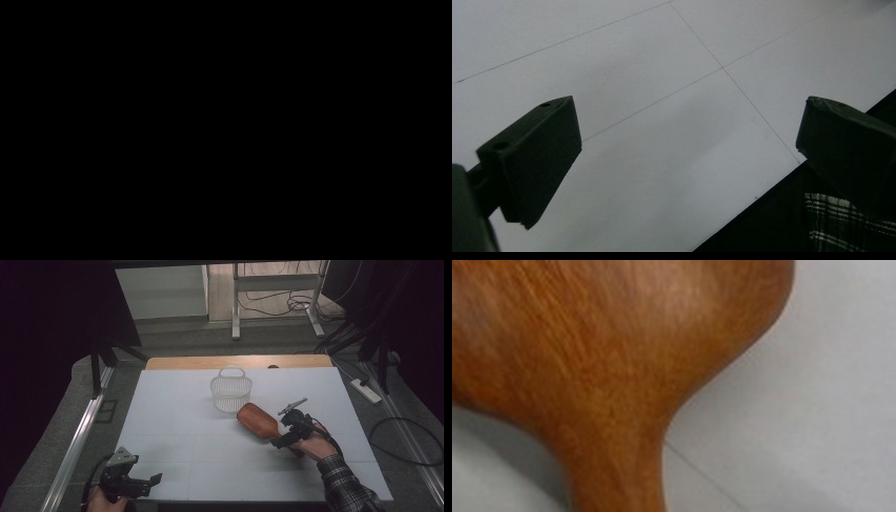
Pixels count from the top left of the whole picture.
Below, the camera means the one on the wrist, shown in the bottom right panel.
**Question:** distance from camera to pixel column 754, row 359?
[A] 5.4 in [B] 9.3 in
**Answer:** A

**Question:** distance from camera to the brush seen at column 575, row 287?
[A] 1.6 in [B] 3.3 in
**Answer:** B

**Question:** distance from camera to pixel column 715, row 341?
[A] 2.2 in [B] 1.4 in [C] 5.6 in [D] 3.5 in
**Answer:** D

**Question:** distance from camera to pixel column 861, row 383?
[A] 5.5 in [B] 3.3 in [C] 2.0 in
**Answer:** A

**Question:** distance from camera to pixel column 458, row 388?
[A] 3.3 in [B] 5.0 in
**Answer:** A

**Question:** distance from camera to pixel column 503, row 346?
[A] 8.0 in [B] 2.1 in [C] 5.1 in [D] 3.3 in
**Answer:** D

